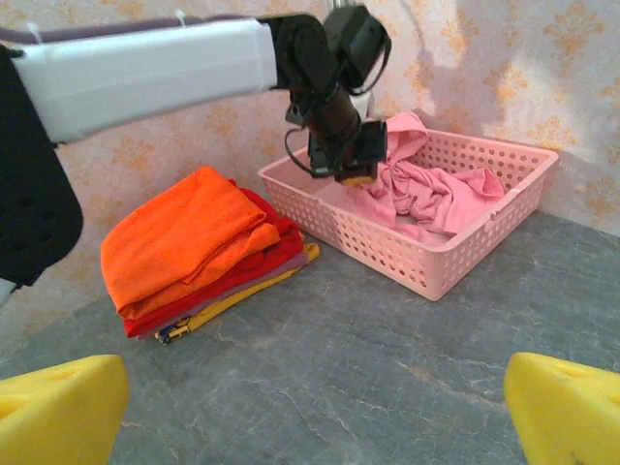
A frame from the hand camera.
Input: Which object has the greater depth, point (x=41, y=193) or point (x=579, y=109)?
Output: I think point (x=579, y=109).
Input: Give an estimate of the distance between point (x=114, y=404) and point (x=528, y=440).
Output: roughly 9.6 cm
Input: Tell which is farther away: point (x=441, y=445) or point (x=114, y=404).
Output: Point (x=441, y=445) lies farther out.
